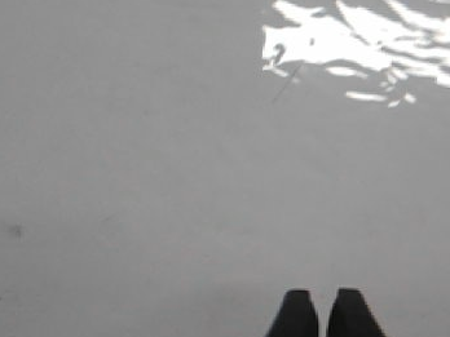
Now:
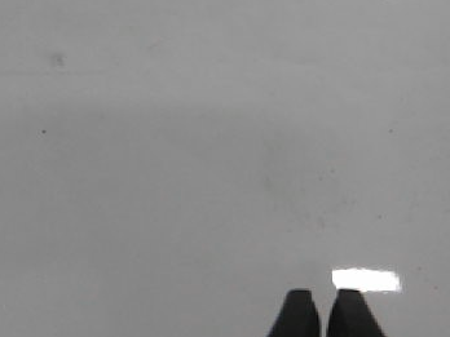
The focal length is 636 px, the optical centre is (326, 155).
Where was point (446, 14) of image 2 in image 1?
[370, 189]
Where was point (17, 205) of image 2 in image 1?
out of view
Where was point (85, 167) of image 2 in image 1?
[32, 334]
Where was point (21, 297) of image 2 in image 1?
out of view
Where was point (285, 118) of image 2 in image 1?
[225, 283]
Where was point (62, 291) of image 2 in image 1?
out of view
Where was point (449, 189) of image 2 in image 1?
out of view
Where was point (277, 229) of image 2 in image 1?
out of view
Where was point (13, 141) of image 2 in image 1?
out of view
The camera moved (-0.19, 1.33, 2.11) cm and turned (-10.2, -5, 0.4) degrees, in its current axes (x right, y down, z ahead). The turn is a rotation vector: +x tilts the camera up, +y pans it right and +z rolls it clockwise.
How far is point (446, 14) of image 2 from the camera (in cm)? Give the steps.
Same point in image 1: (370, 189)
Lens distortion: small
With the camera's turn undone = (370, 189) rotated by (10.2, 5, -0.4) degrees = (427, 75)
Parallax in y = 75 - 14 = 61 px
Pixels from centre = 75 - 155 = -80 px
Depth = (focal length * move down - pixels from centre * move ahead) / parallax = (636 * 1.33 - (-80) * 2.11) / 61 = (845.88 - (-168.8)) / 61 = 1014.68 / 61 = 16.6 cm
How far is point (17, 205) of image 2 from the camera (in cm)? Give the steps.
Same point in image 1: out of view, so can't triangulate
Depth ≈ 15.4 cm
